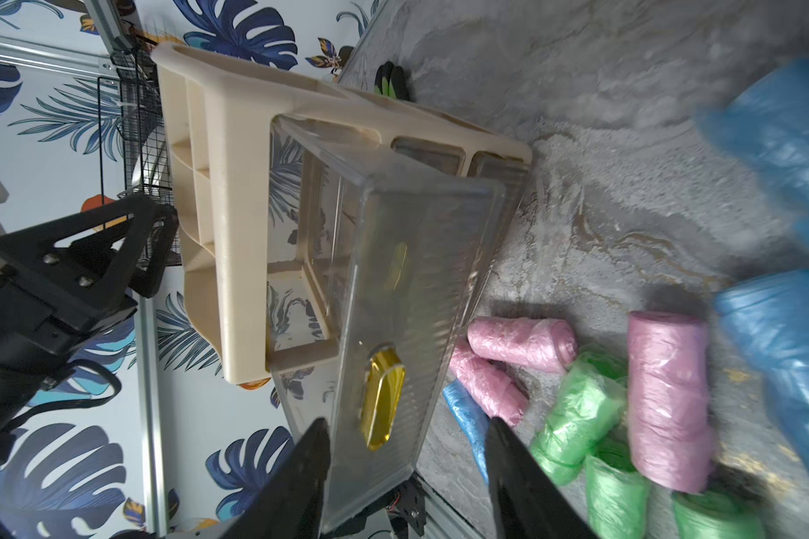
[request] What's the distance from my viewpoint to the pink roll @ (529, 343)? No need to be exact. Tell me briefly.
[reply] The pink roll @ (529, 343) sits 10in from the camera.
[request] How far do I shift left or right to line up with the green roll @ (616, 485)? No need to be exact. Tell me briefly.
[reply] The side-to-side move that centers the gripper on the green roll @ (616, 485) is 6in right.
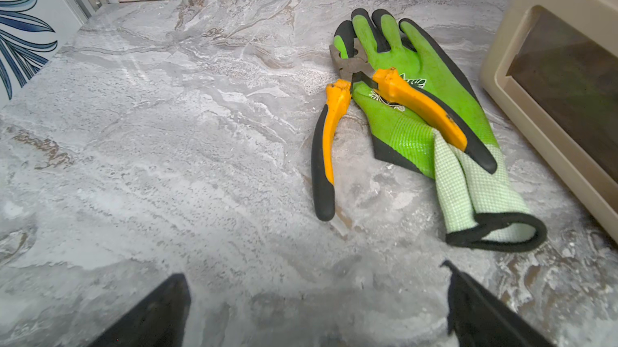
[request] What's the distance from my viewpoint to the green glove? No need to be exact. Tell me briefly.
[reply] The green glove sits 6in from the camera.
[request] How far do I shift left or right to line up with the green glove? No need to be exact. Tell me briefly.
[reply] The side-to-side move that centers the gripper on the green glove is 3in right.
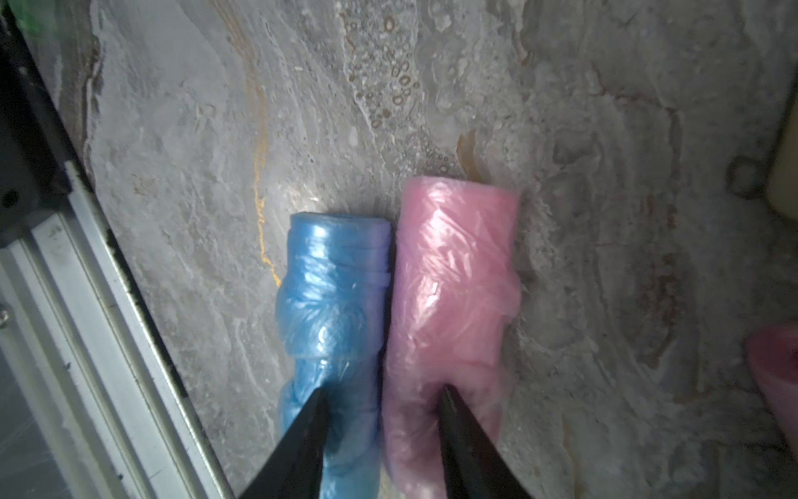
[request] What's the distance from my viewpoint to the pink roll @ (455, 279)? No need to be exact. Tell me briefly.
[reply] The pink roll @ (455, 279) sits 4in from the camera.
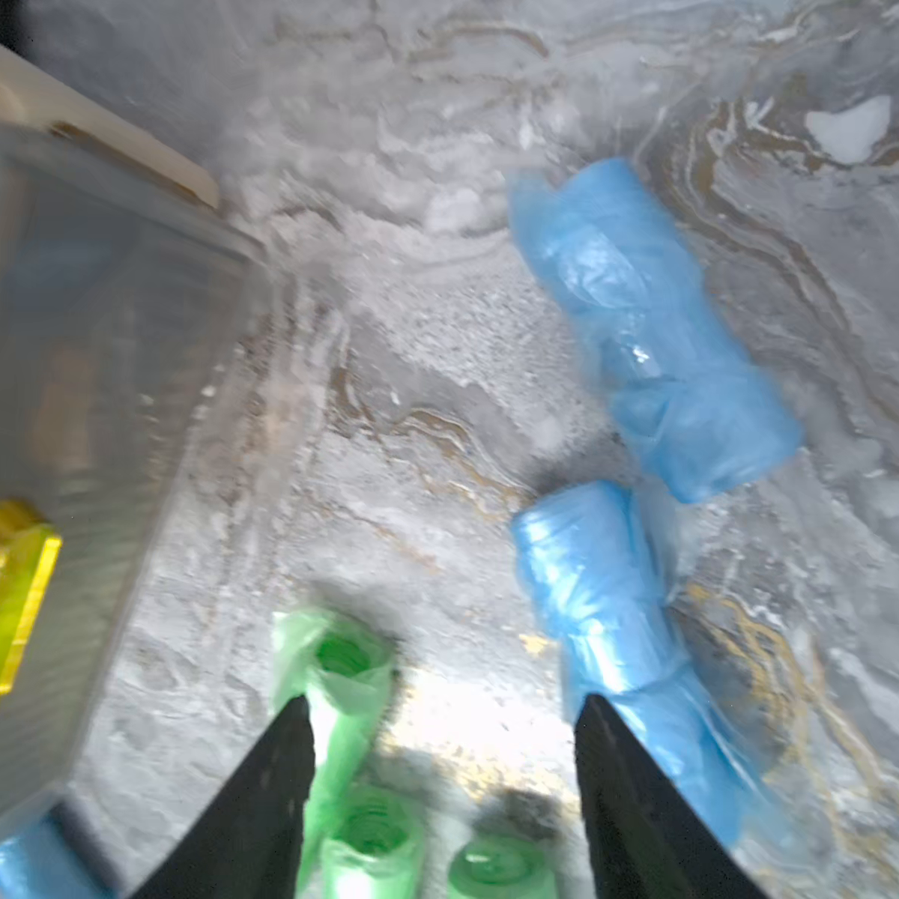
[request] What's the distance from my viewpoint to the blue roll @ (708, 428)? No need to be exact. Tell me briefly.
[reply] The blue roll @ (708, 428) sits 5in from the camera.
